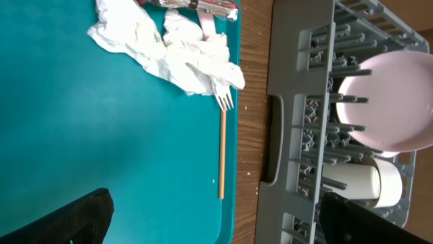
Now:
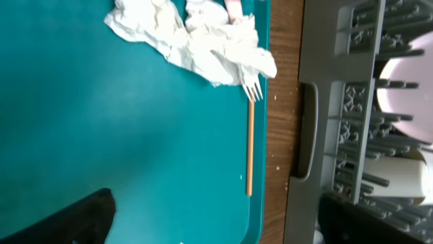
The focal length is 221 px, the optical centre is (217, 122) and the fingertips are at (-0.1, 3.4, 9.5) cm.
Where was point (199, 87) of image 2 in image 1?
[175, 96]
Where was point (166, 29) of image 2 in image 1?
[145, 42]
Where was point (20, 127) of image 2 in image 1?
out of view
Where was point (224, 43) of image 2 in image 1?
[198, 57]
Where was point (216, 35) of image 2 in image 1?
[191, 50]
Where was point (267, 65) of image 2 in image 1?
[237, 78]
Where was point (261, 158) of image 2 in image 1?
[232, 163]
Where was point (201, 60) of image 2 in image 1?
[176, 71]
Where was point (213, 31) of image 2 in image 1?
[188, 46]
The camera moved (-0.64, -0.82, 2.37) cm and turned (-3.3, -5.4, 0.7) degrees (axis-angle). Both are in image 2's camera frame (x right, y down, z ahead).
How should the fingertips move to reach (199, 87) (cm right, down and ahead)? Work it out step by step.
Match in image 1: (175, 96)
Lens distortion: small
Corrected for the turn = (175, 96) rotated by (3.3, 5.4, -0.7) degrees = (196, 84)
Disparity in x = 196 - 199 = -3 px, too small to triangulate
Depth ≈ 25.6 cm
Right of the camera = (x - centre x) × depth / focal length = (199 - 217) × 25.6 / 221 = -2.1 cm
Down from the camera = (y - centre y) × depth / focal length = (87 - 122) × 25.6 / 221 = -4.1 cm
From the fingertips = (right, down, depth) - fingertips = (-2.1, -4.1, 25.6) - (-0.1, 3.4, 9.5) = (-2.0, -7.5, 16.1) cm
Between the fingers? no
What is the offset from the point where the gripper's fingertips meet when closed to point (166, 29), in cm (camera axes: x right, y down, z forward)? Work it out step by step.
Match in image 1: (145, 42)
Lens distortion: small
Corrected for the turn = (145, 42) rotated by (3.3, 5.4, -0.7) degrees = (165, 30)
Disparity in x = 165 - 166 = -1 px, too small to triangulate
Depth ≈ 20.5 cm
Right of the camera = (x - centre x) × depth / focal length = (166 - 217) × 20.5 / 221 = -4.7 cm
Down from the camera = (y - centre y) × depth / focal length = (29 - 122) × 20.5 / 221 = -8.6 cm
From the fingertips = (right, down, depth) - fingertips = (-4.7, -8.6, 20.5) - (-0.1, 3.4, 9.5) = (-4.6, -12.0, 11.0) cm
Between the fingers? no
